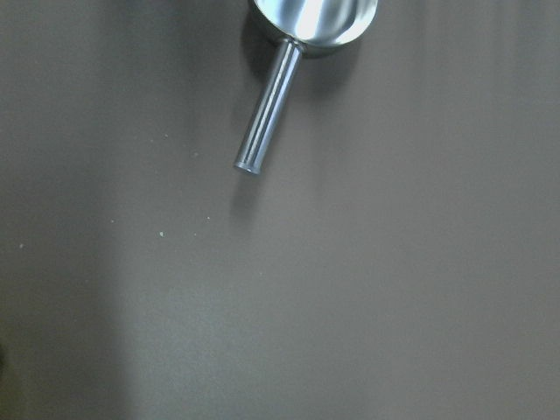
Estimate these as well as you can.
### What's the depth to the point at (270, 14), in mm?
284 millimeters

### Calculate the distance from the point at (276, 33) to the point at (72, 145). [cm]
16.4 centimeters

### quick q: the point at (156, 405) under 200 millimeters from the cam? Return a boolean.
false

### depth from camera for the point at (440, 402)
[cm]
36.5 centimeters

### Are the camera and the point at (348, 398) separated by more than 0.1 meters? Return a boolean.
true

